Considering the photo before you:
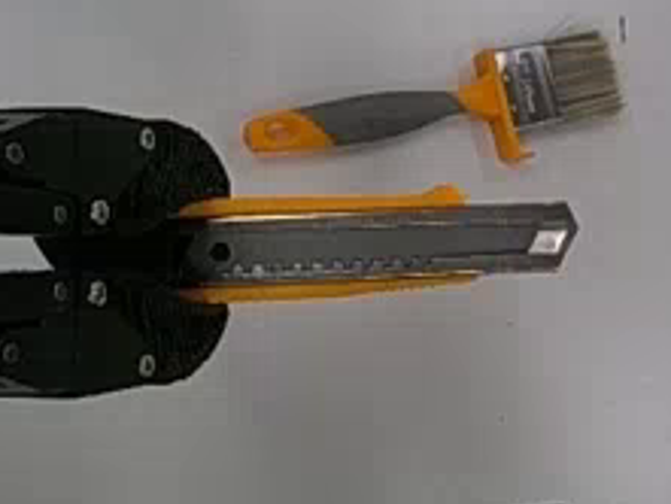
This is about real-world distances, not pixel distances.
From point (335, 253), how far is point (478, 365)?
20.6 centimetres

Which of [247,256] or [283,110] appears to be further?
[283,110]

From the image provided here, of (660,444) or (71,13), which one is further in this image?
(660,444)

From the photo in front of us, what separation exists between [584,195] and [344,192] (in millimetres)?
152

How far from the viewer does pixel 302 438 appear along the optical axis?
335 mm

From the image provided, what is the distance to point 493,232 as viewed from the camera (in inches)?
7.09

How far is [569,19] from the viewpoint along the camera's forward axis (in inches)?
15.28

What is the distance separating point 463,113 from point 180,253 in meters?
0.225

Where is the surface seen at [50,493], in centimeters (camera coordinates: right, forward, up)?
(-12.2, 30.5, -10.5)

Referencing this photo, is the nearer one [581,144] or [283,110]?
[283,110]

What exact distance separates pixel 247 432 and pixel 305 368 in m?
0.041

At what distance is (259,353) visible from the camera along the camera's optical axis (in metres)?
0.331

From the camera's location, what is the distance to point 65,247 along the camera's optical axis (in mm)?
172

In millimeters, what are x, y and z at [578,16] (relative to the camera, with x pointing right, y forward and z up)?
(150, 390, 147)

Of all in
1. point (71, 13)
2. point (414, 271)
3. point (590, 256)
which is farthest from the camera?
point (590, 256)

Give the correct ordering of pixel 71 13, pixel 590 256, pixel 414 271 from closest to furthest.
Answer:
pixel 414 271
pixel 71 13
pixel 590 256

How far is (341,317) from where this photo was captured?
13.49 inches

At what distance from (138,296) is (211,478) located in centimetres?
18.9

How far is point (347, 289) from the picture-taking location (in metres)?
0.188

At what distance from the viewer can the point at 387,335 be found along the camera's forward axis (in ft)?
1.145

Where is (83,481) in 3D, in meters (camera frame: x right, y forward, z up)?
(-0.109, 0.309, -0.101)

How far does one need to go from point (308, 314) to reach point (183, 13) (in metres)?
0.157

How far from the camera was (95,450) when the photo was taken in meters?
0.311
